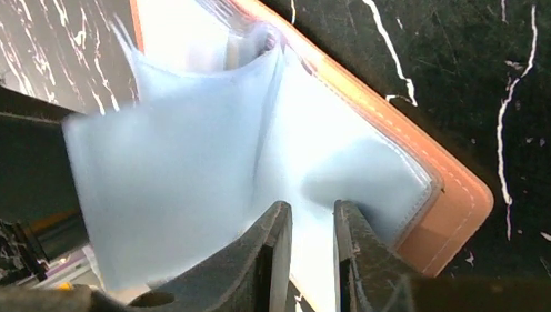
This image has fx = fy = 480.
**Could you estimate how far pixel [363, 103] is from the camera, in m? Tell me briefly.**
In this image, the depth of pixel [363, 103] is roughly 0.123 metres.

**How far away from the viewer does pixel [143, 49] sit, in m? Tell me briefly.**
Pixel [143, 49] sits 0.200 metres from the camera.

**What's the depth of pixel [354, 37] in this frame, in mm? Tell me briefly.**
Along the camera's viewing axis, pixel [354, 37] is 121 millimetres out.

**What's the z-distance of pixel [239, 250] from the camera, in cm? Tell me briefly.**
Along the camera's viewing axis, pixel [239, 250] is 10.3 centimetres out.

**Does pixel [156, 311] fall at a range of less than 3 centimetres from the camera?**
No

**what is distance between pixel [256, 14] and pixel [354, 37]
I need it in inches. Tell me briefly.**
A straight line from pixel [256, 14] to pixel [354, 37] would be 1.4 inches long.

